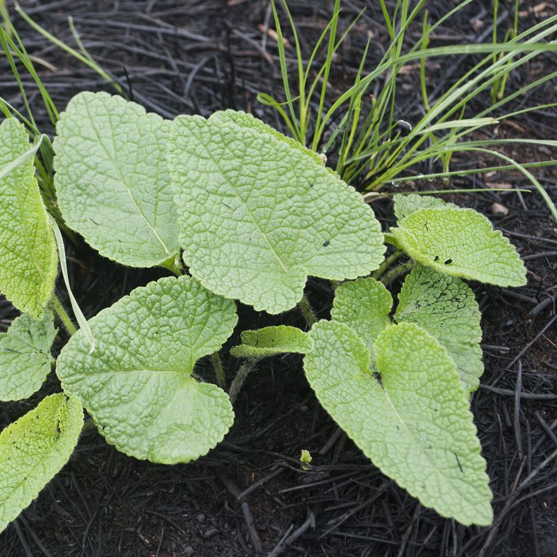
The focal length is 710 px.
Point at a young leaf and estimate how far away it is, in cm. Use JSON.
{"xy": [263, 211], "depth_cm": 34.9}
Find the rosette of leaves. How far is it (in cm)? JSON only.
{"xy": [186, 319], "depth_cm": 34.1}
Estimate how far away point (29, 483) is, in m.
0.312
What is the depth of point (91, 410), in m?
0.320
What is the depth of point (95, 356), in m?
0.325
